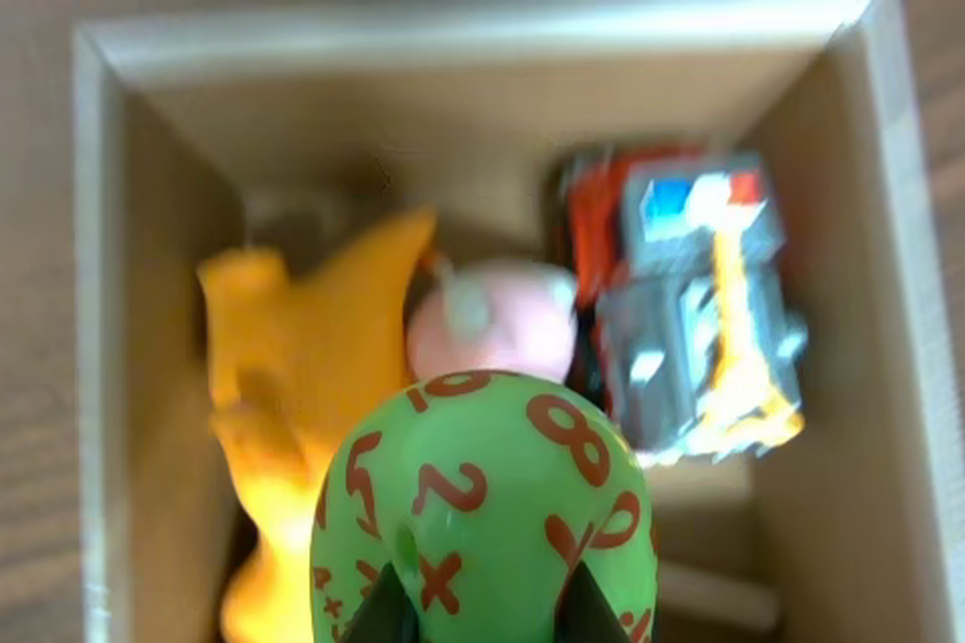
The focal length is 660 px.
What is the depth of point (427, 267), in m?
0.213
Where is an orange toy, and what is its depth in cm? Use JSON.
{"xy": [308, 334], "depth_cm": 19.0}
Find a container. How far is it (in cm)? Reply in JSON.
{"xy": [415, 104], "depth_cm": 19.7}
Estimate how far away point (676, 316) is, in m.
0.181
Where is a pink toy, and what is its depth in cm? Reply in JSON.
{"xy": [492, 322], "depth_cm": 19.4}
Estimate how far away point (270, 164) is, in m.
0.226
